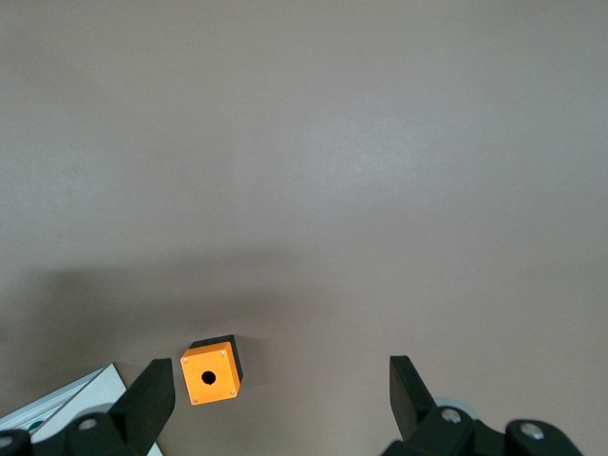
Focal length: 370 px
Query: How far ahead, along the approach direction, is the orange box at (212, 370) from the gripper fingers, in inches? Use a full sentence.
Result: In the gripper's forward direction, the gap from the tips to the orange box at (212, 370) measures 14.5 in.
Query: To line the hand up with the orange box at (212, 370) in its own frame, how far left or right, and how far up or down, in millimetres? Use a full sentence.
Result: The alignment correction needed for the orange box at (212, 370) in the end effector's frame is 127 mm to the left and 196 mm down.
